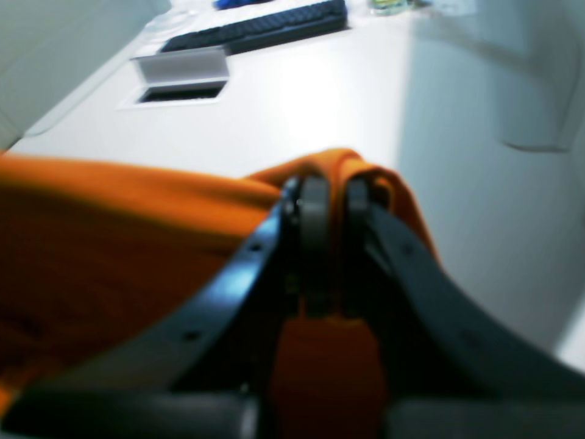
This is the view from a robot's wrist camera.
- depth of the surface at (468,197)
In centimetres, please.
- 33.0 centimetres
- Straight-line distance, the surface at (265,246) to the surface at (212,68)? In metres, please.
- 0.665 metres
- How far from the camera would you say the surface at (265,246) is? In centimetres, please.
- 8.6 centimetres
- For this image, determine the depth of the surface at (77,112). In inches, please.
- 28.2 inches
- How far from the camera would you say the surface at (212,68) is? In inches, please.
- 26.1 inches
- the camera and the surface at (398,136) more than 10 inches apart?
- yes
